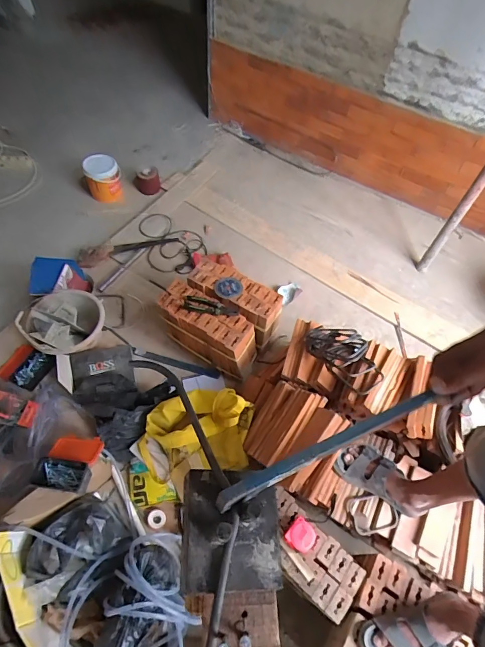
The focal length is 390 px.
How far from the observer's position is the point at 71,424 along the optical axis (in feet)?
4.262

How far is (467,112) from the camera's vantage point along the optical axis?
5.278 ft

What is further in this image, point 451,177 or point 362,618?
point 451,177

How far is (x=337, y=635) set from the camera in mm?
888

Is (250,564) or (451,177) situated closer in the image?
(250,564)

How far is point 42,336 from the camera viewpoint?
1204 mm

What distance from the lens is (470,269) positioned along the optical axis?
5.632 ft

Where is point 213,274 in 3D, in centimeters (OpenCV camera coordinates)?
(-10.7, -18.0, 140.8)

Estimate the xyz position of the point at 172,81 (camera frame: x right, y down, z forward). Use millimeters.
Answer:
(-400, -1385, 2214)

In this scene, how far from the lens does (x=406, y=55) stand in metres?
1.591

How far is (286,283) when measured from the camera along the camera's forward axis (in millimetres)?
1686

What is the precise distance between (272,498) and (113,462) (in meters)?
1.007

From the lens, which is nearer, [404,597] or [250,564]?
[250,564]

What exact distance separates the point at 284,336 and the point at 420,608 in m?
0.912

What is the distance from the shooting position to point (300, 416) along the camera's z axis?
3.547 ft

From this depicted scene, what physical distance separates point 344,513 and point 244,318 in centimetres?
65.1

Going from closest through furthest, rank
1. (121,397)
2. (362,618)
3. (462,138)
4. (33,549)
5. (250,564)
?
(250,564), (362,618), (33,549), (121,397), (462,138)

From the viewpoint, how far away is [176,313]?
1296 mm

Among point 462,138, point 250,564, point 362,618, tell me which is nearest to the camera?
point 250,564

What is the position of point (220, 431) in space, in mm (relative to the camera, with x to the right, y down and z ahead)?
(-69, 341, 1221)

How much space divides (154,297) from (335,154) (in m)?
1.149

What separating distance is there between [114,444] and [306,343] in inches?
26.73

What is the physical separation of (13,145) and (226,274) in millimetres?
1470
